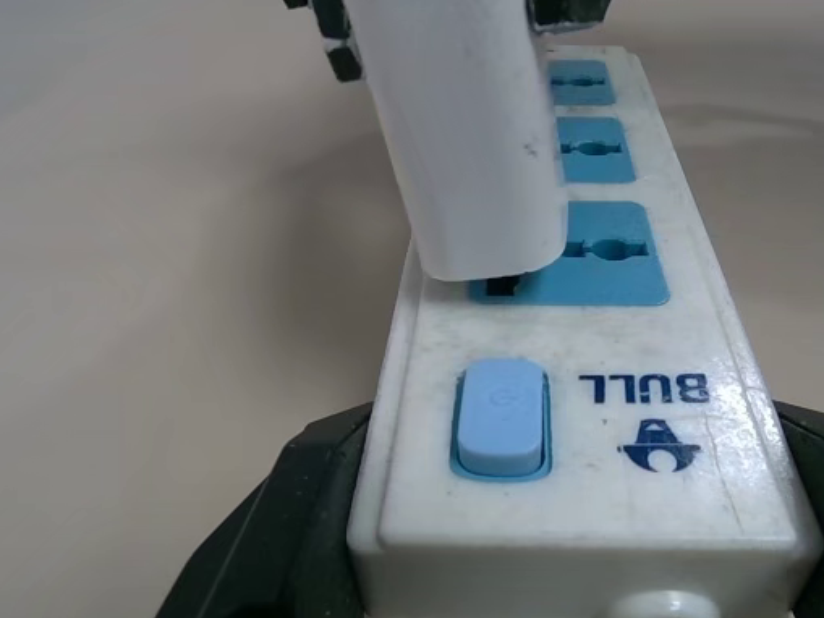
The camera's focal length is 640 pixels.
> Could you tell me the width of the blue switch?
12 millimeters
